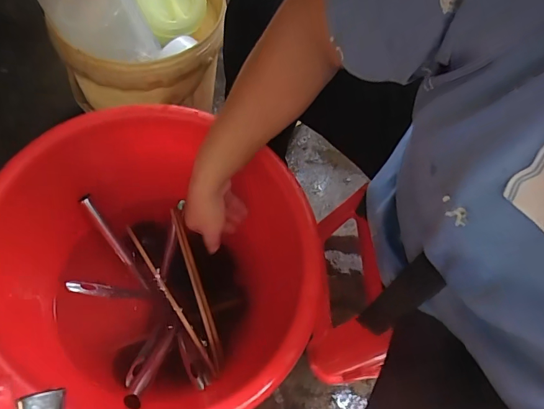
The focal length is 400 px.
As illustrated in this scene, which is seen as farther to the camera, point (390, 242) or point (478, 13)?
point (390, 242)

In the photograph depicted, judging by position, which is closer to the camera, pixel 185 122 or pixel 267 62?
pixel 267 62

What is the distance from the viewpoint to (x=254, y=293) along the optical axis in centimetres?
63.4

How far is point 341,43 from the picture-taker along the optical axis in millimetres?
327

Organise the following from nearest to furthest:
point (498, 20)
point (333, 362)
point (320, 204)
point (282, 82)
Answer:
1. point (498, 20)
2. point (282, 82)
3. point (333, 362)
4. point (320, 204)

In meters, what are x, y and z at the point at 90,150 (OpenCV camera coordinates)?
(-0.248, -0.074, 0.520)

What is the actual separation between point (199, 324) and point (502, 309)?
479 mm

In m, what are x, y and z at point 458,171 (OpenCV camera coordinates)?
(0.113, -0.021, 0.259)

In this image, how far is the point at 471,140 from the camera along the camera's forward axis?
24.6cm

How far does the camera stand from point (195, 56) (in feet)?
2.04

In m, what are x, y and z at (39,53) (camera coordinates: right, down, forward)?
(-0.593, -0.385, 0.956)

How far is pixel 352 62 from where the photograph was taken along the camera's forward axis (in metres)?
0.34

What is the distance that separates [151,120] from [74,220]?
7.83 inches

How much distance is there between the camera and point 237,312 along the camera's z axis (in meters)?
0.66

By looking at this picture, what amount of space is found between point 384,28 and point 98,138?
0.38 meters

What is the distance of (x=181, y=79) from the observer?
24.92 inches

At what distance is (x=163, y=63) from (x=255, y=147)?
0.783ft

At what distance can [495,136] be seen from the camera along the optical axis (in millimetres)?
232

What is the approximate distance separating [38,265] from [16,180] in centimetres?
12.9

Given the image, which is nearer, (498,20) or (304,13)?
(498,20)

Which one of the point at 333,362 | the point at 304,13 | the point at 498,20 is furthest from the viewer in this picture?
the point at 333,362

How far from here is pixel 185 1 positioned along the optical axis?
2.292 feet

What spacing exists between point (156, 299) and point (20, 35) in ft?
2.58
